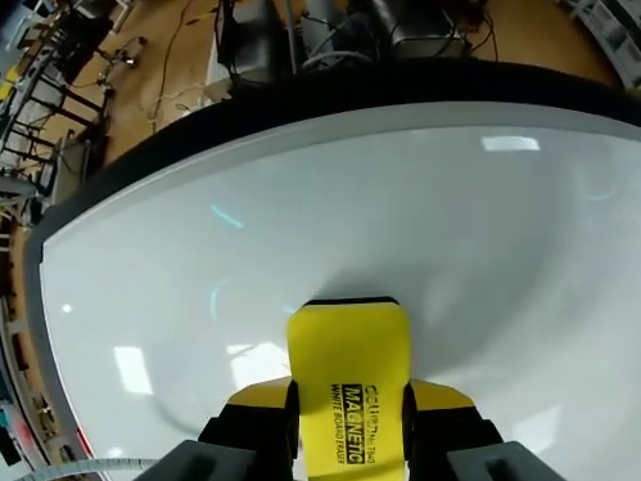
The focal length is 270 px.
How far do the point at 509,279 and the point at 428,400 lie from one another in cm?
8.0

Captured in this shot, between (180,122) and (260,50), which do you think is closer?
(180,122)

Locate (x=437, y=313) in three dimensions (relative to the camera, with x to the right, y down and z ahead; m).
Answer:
(0.056, 0.035, 0.119)

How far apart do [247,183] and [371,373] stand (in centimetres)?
11.3

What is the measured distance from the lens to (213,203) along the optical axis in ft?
0.482

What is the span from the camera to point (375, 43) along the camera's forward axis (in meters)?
0.683

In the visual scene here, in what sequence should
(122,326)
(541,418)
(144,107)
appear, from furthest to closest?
(144,107) → (122,326) → (541,418)

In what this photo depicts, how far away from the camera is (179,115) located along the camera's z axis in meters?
1.100

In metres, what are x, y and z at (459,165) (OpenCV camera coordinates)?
(0.070, -0.041, 0.123)

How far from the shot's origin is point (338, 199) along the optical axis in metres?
0.133

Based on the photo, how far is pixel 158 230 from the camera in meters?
0.154

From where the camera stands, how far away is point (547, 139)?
11.3 cm

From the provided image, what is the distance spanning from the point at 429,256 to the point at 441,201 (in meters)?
0.028

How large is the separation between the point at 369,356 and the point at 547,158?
0.492ft

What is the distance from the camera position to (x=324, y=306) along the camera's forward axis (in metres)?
0.099

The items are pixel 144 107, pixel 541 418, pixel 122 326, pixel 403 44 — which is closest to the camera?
pixel 541 418

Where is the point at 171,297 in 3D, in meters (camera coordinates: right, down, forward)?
(-0.094, 0.033, 0.149)

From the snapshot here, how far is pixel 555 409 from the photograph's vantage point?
0.314ft

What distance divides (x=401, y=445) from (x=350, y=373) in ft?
0.131

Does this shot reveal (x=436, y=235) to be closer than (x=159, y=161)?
Yes

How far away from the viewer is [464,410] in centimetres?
6.3

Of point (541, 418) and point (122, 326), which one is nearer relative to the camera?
point (541, 418)

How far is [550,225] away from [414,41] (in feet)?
2.553
